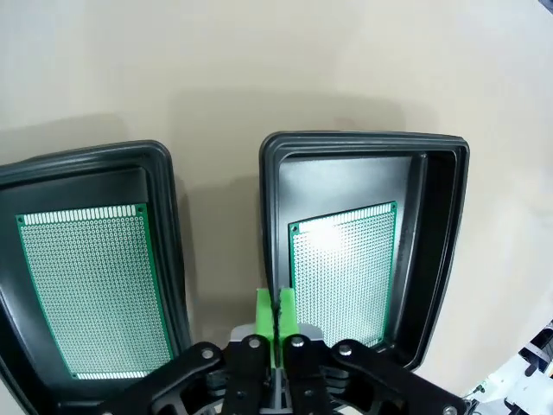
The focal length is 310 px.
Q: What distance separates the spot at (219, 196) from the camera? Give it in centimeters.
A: 16.8
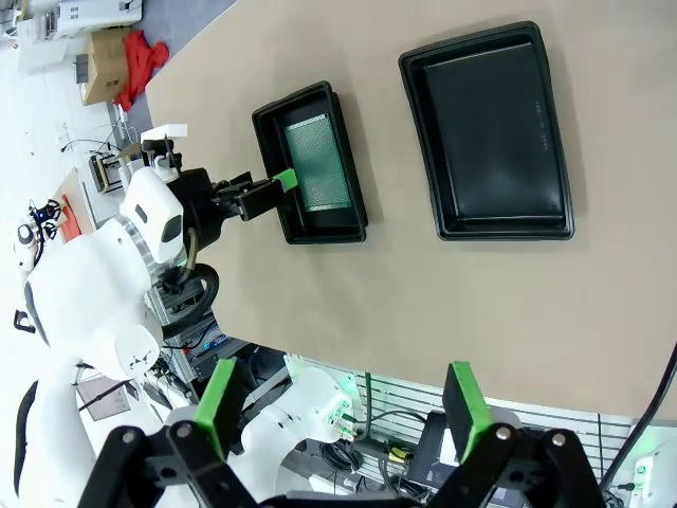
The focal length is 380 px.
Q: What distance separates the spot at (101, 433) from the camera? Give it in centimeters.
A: 237.6
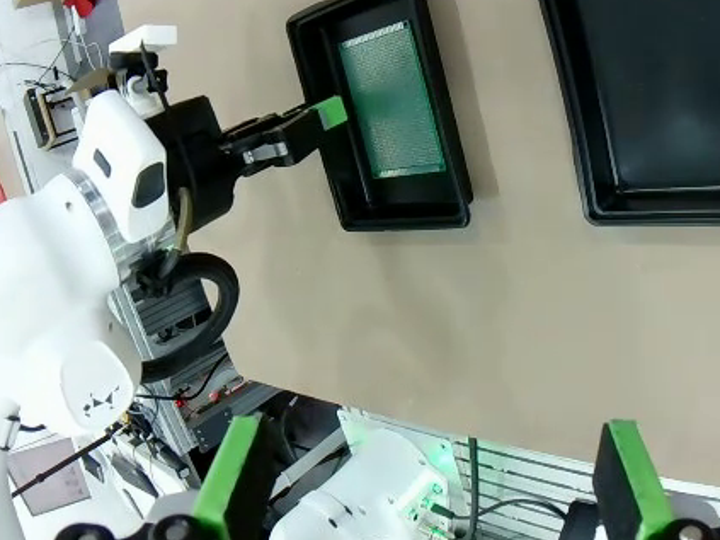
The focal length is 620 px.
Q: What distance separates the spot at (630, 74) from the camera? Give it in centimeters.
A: 32.9
